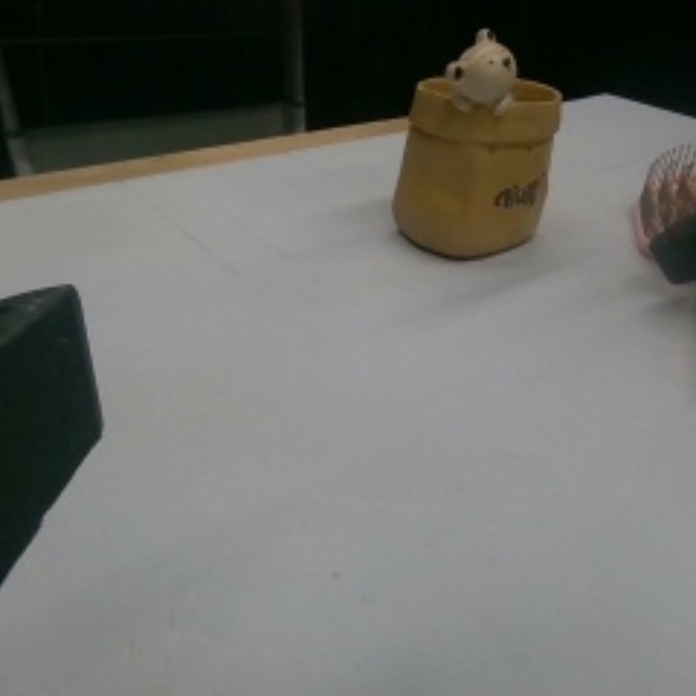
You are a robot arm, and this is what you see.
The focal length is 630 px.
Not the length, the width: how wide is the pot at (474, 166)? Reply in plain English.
Edge to edge, the pot at (474, 166) spans 7.5 centimeters.

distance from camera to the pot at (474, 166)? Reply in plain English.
The estimated depth of the pot at (474, 166) from the camera is 30.6 centimeters.

